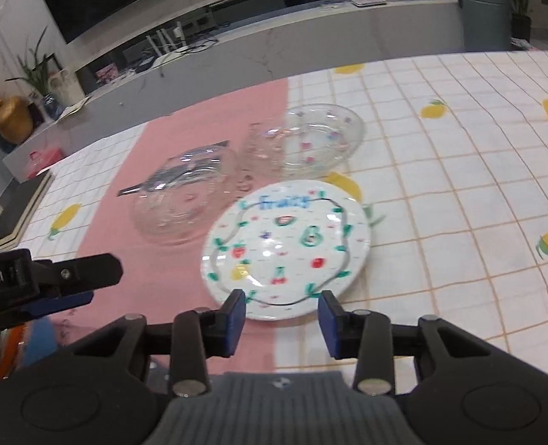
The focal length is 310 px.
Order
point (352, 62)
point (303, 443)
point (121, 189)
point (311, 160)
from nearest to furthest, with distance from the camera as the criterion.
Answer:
point (303, 443), point (311, 160), point (121, 189), point (352, 62)

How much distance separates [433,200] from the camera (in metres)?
0.26

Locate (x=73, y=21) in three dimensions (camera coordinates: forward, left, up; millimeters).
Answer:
(1227, 1133, 1121)

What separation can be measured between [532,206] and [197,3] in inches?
67.87

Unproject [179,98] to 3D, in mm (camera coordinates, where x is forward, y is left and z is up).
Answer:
(1497, 493, 641)

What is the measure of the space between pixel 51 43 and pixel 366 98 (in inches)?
80.11

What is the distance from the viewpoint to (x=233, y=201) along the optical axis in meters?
0.34

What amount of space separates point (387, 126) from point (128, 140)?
47.1 centimetres

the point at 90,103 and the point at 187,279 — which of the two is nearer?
the point at 187,279

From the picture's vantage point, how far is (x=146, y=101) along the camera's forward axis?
150.2cm

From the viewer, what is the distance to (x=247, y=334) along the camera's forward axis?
0.23 m

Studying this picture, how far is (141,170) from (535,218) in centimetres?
50.5

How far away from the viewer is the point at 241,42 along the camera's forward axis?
1294 mm

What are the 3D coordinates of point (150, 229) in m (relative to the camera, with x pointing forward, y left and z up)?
(0.351, 0.145, -0.008)

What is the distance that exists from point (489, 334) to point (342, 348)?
156 millimetres

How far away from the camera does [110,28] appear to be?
1.38m

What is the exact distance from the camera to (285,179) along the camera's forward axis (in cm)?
33.4

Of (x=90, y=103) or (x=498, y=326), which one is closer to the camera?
(x=498, y=326)

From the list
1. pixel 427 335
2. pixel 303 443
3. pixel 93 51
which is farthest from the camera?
pixel 93 51

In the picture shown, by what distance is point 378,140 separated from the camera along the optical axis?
334 mm

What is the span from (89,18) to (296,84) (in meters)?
1.57

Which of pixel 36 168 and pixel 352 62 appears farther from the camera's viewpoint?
pixel 36 168

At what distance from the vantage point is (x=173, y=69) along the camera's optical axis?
54.27 inches
